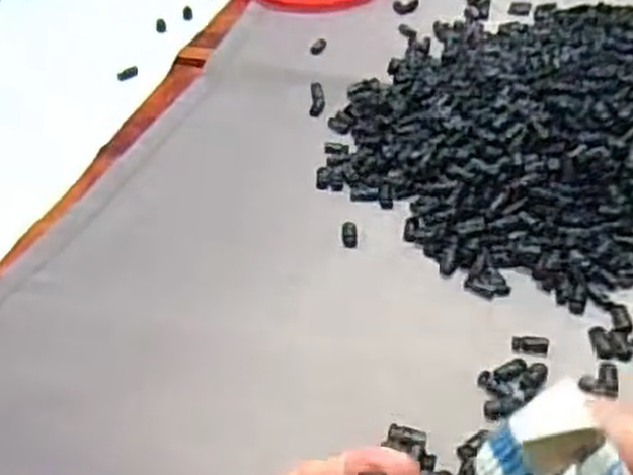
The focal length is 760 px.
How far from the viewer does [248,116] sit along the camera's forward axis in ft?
2.950

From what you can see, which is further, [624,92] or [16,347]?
[624,92]

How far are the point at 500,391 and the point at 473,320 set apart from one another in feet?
0.279

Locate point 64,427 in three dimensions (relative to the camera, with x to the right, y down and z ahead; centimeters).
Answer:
(-19.6, 14.8, 57.0)

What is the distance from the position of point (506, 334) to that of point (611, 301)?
100mm

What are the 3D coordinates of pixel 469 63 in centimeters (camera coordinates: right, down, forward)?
(17.7, -20.4, 91.7)

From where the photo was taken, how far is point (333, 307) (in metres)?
0.681

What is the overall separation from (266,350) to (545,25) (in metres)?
0.627

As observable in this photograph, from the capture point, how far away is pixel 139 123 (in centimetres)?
87.4

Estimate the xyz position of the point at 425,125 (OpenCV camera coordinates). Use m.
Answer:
(0.116, -0.120, 0.832)

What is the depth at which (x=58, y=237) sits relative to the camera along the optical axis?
2.330 feet

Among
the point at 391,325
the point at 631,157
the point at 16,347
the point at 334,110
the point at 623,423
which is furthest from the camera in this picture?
the point at 334,110

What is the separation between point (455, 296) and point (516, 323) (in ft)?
0.186

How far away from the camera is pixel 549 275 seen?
689 mm

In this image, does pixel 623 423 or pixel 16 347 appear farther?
pixel 16 347

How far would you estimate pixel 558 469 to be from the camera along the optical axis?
0.188 m

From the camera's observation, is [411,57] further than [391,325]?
Yes

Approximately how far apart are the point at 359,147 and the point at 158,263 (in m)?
0.273

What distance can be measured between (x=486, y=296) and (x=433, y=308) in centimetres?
4.7

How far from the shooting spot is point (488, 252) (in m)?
0.707

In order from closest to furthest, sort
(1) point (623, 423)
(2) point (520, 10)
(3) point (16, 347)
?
1. (1) point (623, 423)
2. (3) point (16, 347)
3. (2) point (520, 10)

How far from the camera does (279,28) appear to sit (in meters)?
1.055

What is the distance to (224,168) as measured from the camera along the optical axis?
0.820 m
